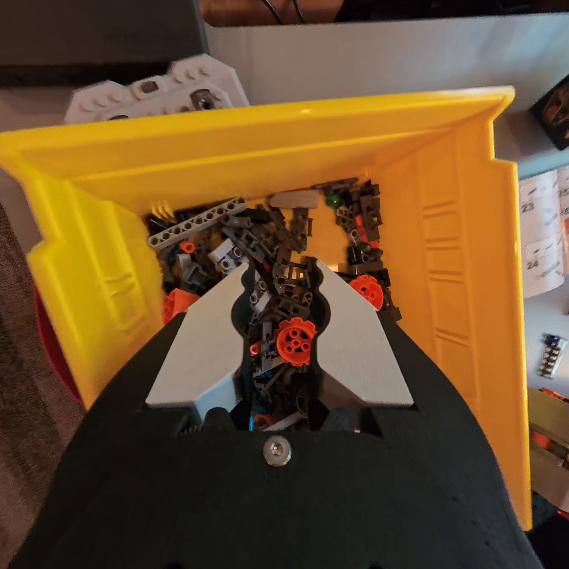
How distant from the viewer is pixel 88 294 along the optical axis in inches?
3.65

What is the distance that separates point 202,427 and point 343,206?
190 mm

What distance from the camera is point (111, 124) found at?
3.02 inches

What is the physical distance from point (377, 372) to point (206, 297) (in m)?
0.072

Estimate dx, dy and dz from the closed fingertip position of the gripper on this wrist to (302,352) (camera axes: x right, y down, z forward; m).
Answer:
(0.015, 0.070, 0.041)

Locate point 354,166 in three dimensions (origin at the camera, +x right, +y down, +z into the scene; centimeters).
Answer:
(4.8, -8.0, 16.3)

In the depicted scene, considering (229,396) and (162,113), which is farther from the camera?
(162,113)

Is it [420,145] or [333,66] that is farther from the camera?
[333,66]

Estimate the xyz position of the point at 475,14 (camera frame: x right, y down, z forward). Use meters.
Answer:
(0.190, -0.268, 0.238)

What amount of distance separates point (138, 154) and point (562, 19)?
1.431 feet

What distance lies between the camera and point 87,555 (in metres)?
0.038

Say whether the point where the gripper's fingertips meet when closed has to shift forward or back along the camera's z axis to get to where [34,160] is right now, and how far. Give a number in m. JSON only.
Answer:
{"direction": "back", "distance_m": 0.075}

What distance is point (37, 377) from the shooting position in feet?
2.554

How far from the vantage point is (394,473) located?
0.153ft

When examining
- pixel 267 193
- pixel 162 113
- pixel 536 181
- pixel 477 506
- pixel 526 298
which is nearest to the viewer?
pixel 477 506

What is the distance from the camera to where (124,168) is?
0.099 m

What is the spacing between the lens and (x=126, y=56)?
14.1 cm

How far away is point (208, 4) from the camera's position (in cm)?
16.9

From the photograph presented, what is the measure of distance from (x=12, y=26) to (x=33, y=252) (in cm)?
15.1

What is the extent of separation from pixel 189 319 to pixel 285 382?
5.39 inches

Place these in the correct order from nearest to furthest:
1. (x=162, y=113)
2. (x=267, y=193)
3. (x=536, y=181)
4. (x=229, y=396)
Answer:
(x=229, y=396), (x=162, y=113), (x=267, y=193), (x=536, y=181)

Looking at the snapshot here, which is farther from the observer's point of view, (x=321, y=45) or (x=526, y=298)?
(x=526, y=298)

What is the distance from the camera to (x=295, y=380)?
208 millimetres

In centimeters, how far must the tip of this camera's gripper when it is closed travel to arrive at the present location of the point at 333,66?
17.2

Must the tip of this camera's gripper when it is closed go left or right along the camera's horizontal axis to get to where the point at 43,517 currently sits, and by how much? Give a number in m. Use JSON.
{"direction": "left", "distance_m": 0.045}

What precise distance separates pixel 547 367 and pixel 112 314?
468 millimetres

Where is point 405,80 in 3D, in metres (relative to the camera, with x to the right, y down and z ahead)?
(0.107, -0.180, 0.211)
